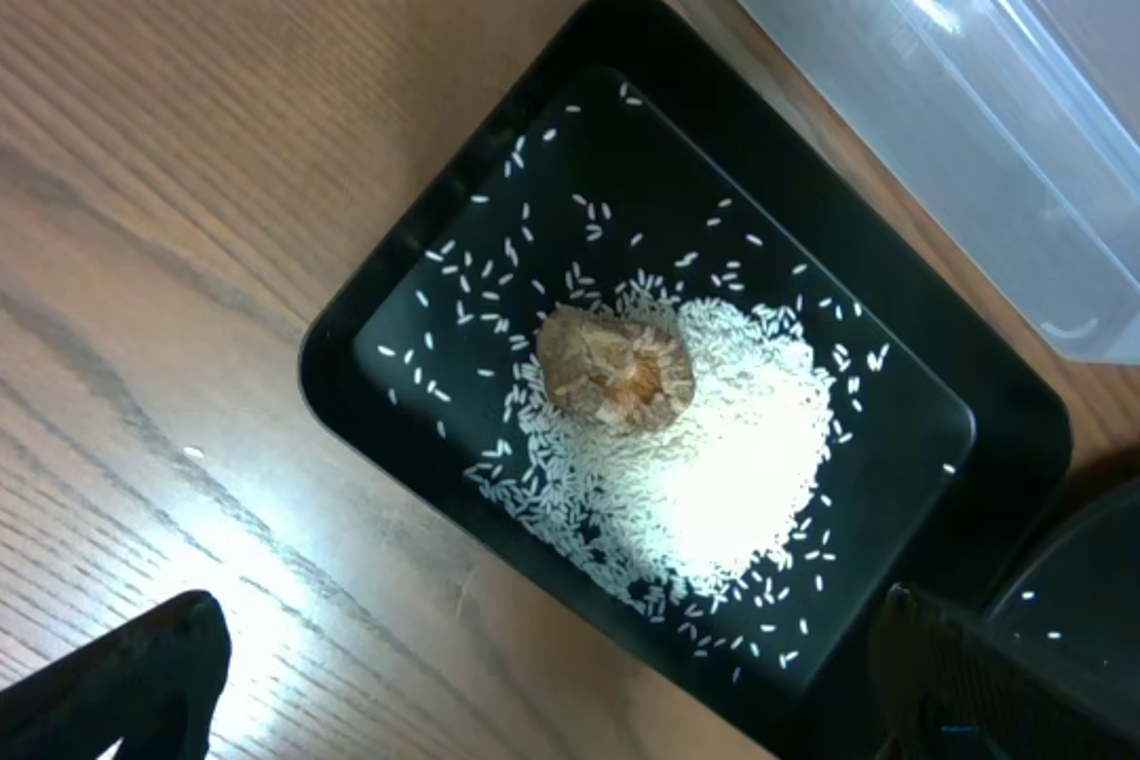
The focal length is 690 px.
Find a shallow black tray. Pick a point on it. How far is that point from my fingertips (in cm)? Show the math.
Where the fingertips would meet: pixel (545, 623), depth ≈ 9.5 cm
Shallow black tray: pixel (929, 528), depth ≈ 31.4 cm
Ahead = object depth - fingertip depth = 31.4 - 9.5 = 21.9 cm
Right of the fingertips ≈ 17.5 cm
Down from the fingertips ≈ 3.4 cm
Distance = sqrt(ahead^2 + right^2 + down^2) = sqrt(21.9^2 + 17.5^2 + 3.4^2) = 28.2 cm
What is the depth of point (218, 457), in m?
0.25
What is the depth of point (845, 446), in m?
0.30
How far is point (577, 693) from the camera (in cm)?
28.4
